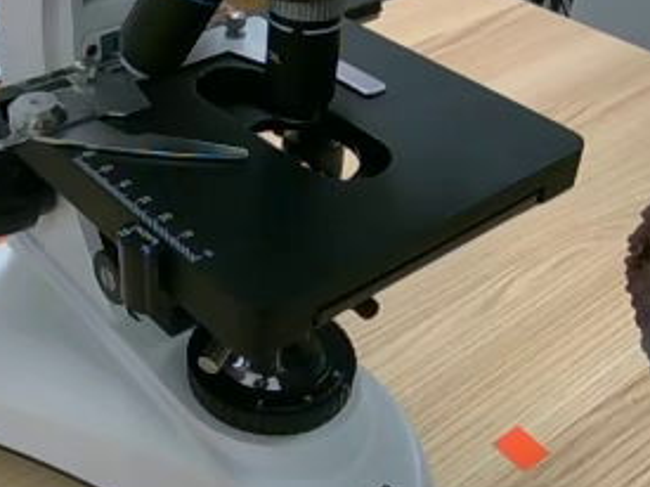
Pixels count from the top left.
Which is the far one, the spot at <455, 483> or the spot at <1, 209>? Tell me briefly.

It would be the spot at <455, 483>.

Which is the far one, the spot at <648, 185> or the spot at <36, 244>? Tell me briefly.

It would be the spot at <648, 185>.

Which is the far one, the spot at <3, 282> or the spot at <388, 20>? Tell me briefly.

It would be the spot at <388, 20>.

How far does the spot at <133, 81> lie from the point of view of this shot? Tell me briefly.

Close to 12.1 inches.

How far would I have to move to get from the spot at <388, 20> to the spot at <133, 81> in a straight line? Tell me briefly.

Estimated: 21.7 inches.

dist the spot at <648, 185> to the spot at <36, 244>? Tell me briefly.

roughly 16.3 inches

